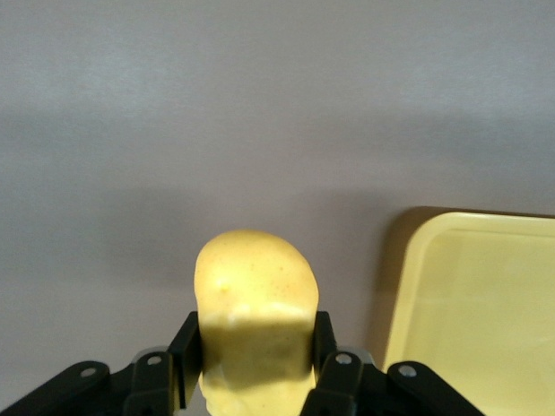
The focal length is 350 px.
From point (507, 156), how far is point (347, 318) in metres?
0.197

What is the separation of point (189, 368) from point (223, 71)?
0.715 ft

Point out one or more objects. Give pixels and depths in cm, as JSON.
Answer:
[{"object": "yellow potato", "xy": [256, 290], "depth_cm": 13.2}]

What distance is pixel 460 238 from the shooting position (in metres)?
0.301

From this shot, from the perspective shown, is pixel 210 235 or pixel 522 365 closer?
pixel 210 235

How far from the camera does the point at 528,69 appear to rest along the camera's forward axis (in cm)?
26.3

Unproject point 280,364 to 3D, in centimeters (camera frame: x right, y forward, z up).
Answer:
(0.1, 13.6, -6.2)

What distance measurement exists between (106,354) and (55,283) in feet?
0.288

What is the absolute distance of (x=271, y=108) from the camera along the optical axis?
278 millimetres

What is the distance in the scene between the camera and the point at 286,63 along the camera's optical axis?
0.879ft

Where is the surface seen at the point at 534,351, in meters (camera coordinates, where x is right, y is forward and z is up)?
(0.250, 0.329, -0.140)

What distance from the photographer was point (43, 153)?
11.57 inches

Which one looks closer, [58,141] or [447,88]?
[447,88]

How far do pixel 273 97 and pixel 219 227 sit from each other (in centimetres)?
11.9

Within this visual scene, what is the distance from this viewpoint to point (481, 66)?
0.263 metres

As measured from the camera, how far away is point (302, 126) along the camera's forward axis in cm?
28.1

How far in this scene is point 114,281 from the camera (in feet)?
1.067

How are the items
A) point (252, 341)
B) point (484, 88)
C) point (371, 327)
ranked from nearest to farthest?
1. point (252, 341)
2. point (484, 88)
3. point (371, 327)
